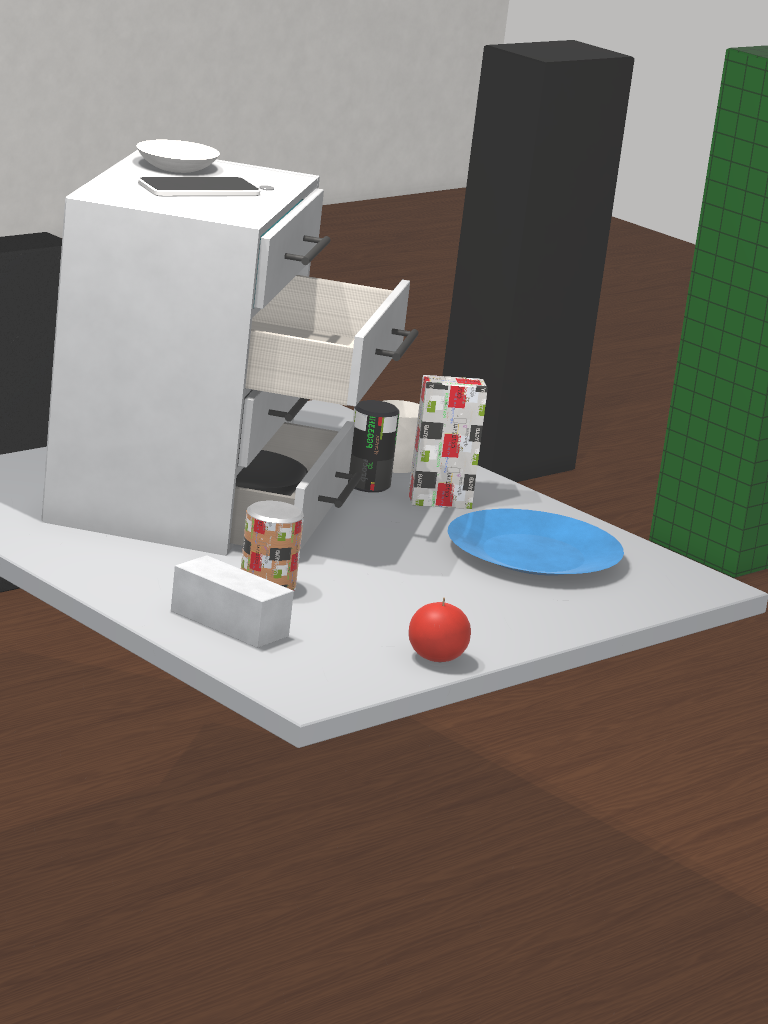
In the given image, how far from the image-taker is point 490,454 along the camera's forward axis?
6206 mm

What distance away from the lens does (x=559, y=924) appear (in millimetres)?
4292

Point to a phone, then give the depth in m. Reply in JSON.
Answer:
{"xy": [198, 186], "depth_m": 3.593}

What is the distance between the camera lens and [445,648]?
130.12 inches

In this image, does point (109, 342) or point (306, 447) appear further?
point (306, 447)

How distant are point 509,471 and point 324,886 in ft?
6.877

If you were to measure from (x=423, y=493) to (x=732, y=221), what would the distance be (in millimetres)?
2048

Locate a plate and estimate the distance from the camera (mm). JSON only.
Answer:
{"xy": [535, 541], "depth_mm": 3775}

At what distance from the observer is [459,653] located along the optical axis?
3322 millimetres

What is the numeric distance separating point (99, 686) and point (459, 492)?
4.260 feet

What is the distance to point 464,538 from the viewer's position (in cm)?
372.6

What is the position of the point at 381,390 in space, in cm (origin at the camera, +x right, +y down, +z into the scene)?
(-0.6, -31.0, 685.0)

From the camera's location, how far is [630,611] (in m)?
3.576

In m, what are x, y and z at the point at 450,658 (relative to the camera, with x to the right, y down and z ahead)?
(0.082, 0.181, 3.320)

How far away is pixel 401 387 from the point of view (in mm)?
6894

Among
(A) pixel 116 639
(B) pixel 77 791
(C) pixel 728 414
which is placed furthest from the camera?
(C) pixel 728 414

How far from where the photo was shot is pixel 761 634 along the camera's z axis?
5567 mm

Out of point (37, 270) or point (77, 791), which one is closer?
point (77, 791)

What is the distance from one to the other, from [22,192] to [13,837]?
3.700 metres
